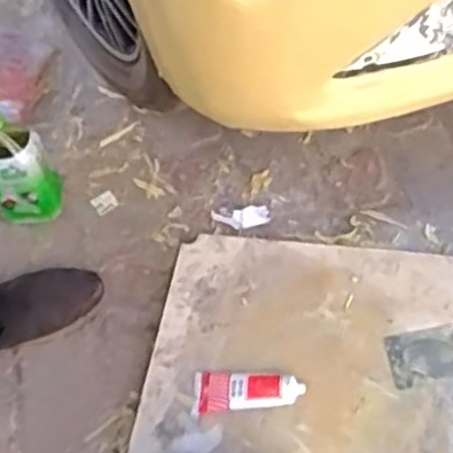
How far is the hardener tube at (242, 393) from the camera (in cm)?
94.9
